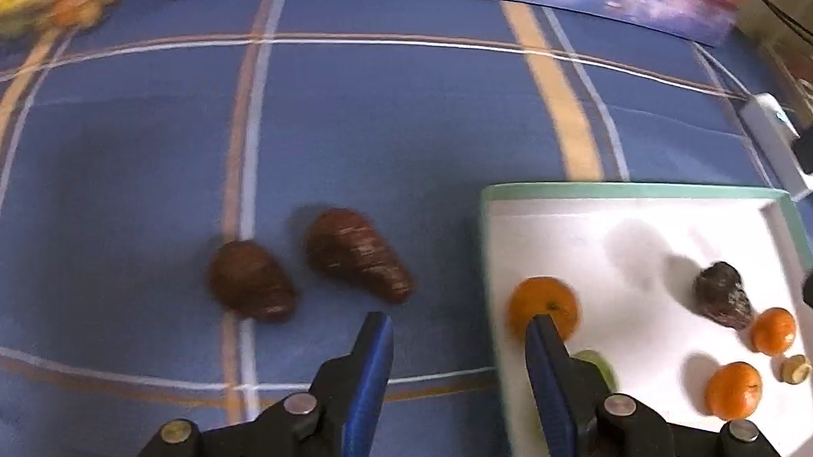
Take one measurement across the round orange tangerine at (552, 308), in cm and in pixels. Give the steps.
True size ≈ 3.5 cm
Edge pixels: (508, 307), (578, 309)
Size in the image = √((578 - 508)² + (309 - 307)²) = 70 px
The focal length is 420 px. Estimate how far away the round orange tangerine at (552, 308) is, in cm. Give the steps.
Distance = focal length · true size / size in the image = 420 · 3.5 / 70 = 21.0 cm
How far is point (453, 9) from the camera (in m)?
0.326
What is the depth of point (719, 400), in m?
0.200
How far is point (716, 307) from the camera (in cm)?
23.0
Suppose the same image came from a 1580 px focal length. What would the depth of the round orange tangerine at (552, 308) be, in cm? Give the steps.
Distance = focal length · true size / size in the image = 1580 · 3.5 / 70 = 79.0 cm
